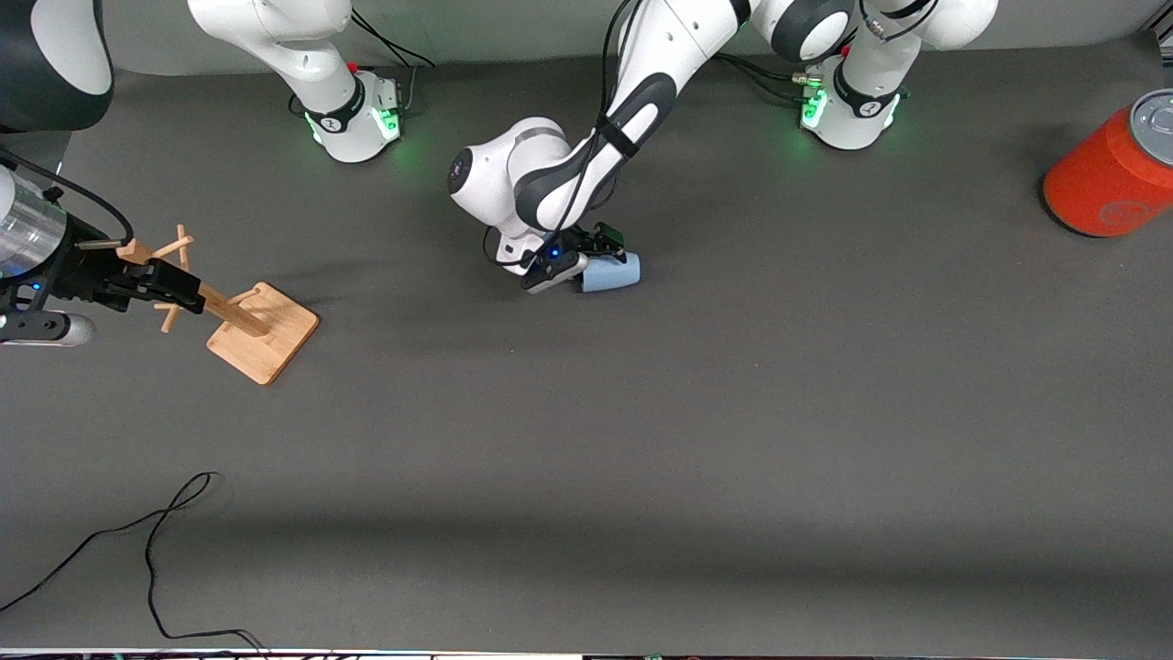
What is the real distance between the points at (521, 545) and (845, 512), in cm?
53.4
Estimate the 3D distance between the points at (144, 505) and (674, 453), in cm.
92.3
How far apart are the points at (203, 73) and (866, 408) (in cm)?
158.7
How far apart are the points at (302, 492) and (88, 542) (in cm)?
37.5
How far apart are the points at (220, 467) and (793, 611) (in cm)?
99.4
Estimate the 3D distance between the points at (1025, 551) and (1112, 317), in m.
0.47
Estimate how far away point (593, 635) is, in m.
0.94
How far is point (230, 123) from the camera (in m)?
1.32
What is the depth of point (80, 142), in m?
1.33
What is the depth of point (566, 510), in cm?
100.3
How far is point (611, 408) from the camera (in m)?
1.06
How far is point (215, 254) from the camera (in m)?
1.21
